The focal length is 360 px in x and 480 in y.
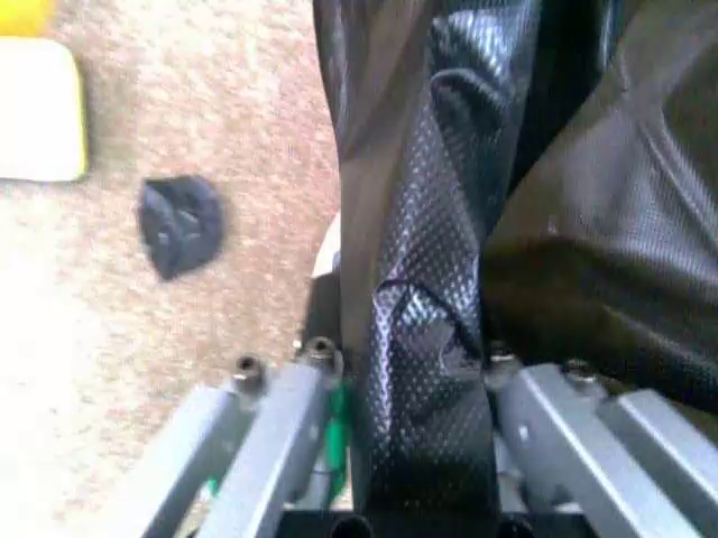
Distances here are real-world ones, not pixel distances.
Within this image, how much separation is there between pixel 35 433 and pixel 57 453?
0.058 ft

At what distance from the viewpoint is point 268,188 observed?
321 mm

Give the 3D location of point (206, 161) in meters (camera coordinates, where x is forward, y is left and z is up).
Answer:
(0.304, 0.127, 0.070)

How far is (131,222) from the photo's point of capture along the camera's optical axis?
0.281 metres

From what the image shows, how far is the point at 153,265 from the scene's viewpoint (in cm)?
28.4

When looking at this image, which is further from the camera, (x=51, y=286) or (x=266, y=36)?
(x=266, y=36)

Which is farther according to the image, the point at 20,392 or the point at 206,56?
the point at 206,56

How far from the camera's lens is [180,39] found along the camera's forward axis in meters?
0.304

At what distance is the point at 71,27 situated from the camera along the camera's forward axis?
27.7cm

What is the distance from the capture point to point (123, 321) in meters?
0.273

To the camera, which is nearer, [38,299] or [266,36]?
[38,299]

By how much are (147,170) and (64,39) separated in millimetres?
93

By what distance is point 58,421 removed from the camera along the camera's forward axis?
0.254m

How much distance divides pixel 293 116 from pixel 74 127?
0.166 meters

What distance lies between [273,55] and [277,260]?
0.142 meters

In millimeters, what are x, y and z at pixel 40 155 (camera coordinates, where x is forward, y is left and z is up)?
(248, 220, 61)

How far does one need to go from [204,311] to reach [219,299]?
0.043 feet

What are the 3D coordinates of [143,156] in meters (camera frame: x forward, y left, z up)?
(0.288, 0.172, 0.069)

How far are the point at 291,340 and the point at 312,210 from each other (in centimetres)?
9.0

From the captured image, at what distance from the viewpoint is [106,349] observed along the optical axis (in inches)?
10.54

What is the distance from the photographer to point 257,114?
0.322m
